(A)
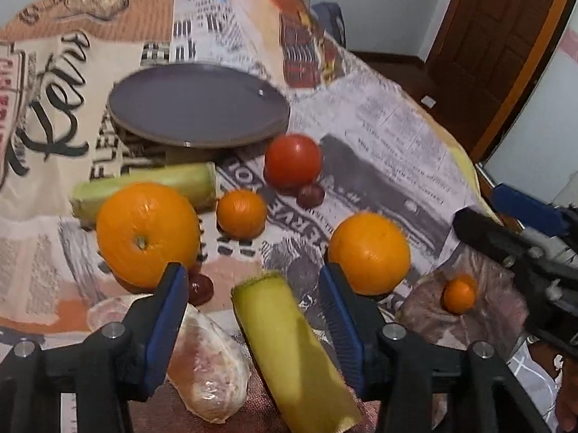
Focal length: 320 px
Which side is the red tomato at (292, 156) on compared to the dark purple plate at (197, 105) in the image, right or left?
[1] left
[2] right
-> 2
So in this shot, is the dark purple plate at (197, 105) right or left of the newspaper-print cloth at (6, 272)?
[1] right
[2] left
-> 1
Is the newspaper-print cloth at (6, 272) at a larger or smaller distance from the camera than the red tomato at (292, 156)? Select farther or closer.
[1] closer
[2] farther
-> 1
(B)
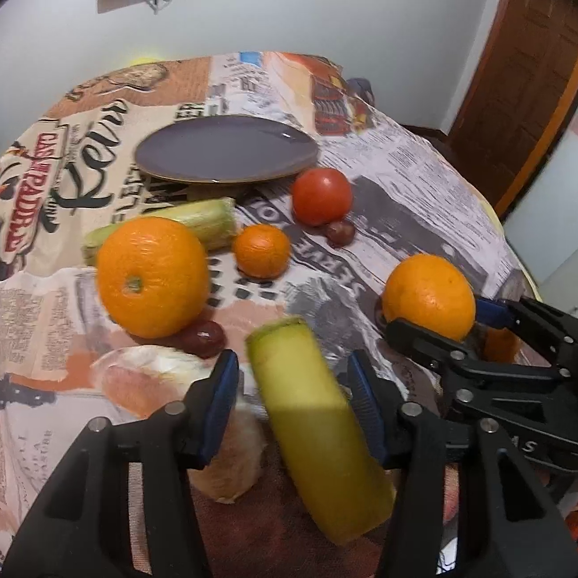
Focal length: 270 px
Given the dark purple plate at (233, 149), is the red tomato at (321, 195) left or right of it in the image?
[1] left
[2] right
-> 2
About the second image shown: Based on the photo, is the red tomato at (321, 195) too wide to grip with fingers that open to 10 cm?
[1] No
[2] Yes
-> 1
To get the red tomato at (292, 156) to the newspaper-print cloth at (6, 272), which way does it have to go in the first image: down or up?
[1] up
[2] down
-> 2
